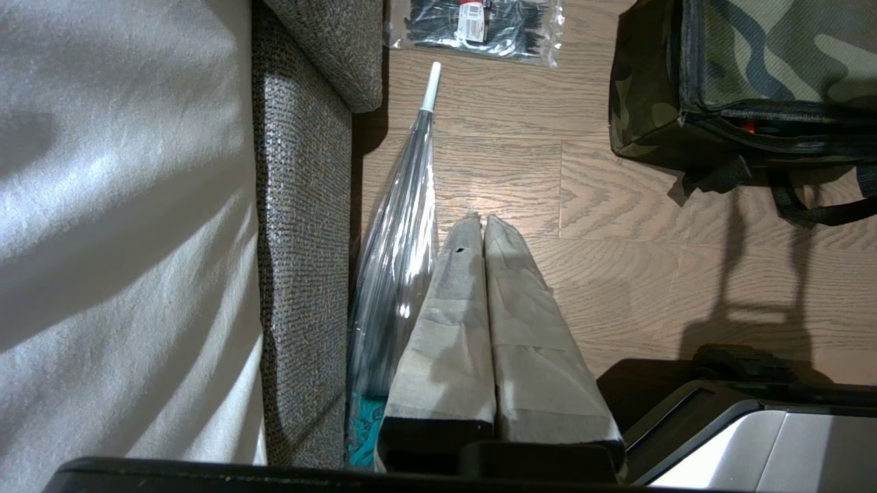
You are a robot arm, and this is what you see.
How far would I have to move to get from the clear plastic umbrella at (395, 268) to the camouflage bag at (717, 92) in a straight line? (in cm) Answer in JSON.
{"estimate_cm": 38.7}
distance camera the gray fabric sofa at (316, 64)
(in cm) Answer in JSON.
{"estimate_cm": 33.0}
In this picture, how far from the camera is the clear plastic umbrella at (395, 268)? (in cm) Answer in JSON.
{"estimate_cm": 54.9}
